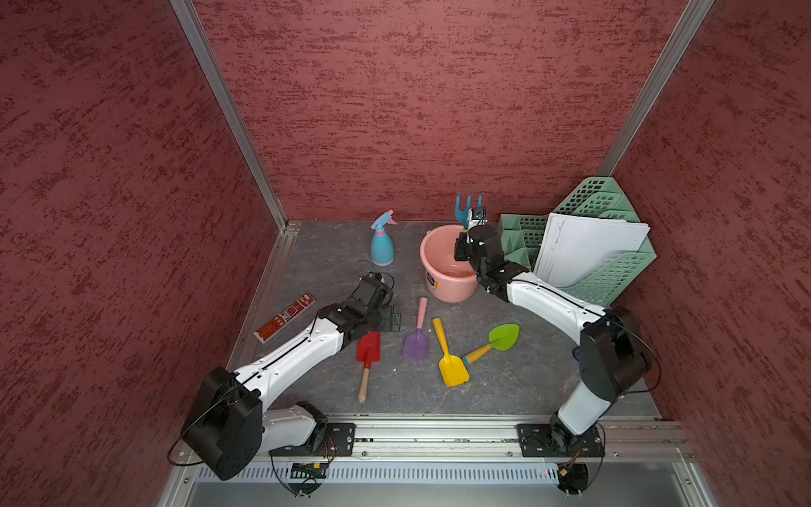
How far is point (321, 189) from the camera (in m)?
1.15
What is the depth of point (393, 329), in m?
0.77
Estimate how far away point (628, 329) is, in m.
0.48
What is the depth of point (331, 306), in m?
0.61
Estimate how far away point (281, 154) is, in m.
1.03
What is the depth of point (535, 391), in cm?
83.8
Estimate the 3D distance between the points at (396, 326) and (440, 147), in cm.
59.1
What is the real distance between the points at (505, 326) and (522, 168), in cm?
54.7
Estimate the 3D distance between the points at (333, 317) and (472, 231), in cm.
35.0
